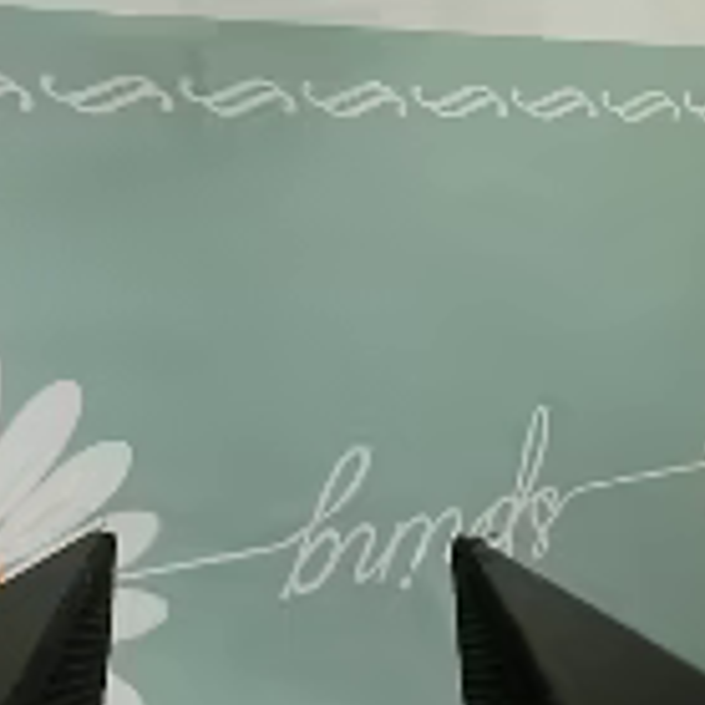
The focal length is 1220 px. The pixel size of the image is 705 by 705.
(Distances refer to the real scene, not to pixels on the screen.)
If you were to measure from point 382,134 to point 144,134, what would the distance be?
69 millimetres

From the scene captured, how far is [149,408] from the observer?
293 mm

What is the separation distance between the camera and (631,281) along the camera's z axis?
38.1cm

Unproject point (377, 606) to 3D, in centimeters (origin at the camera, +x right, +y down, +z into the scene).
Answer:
(0.7, 6.9, 33.1)

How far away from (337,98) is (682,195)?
131 millimetres

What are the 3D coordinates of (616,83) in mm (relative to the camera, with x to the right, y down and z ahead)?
(80, -82, 376)

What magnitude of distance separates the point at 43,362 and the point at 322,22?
0.378 ft

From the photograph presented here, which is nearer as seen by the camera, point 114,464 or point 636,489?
point 114,464

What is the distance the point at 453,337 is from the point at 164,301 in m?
0.09

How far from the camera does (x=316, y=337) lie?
0.32m

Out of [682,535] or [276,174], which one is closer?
[276,174]

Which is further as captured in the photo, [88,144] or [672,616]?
[672,616]

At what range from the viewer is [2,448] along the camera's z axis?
10.74 inches

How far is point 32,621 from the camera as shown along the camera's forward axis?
92 mm

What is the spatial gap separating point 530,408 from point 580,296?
38 mm

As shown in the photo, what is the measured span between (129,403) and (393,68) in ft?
0.38

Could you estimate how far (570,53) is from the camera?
366 millimetres

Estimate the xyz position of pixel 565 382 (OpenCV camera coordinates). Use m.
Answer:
(0.064, 0.009, 0.367)

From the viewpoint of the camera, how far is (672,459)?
393 millimetres

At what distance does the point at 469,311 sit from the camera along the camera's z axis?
1.137 feet

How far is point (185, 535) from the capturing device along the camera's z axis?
0.980 ft
